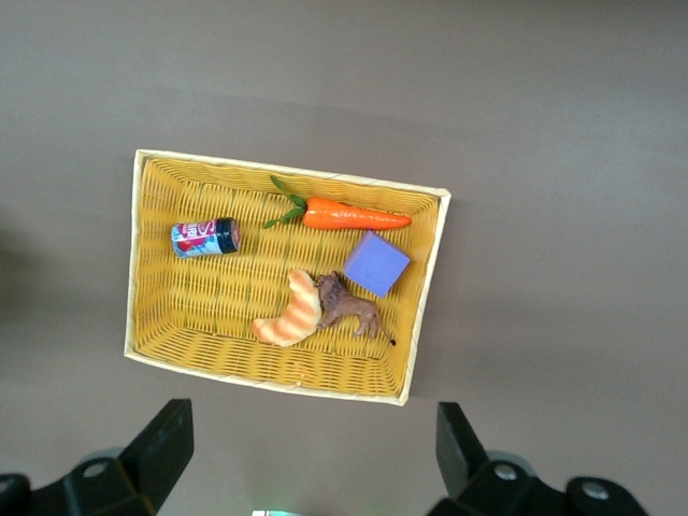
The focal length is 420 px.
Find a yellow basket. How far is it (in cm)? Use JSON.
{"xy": [191, 309], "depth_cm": 60.6}
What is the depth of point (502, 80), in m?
0.542
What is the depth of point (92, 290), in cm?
61.0
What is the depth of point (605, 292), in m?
0.583
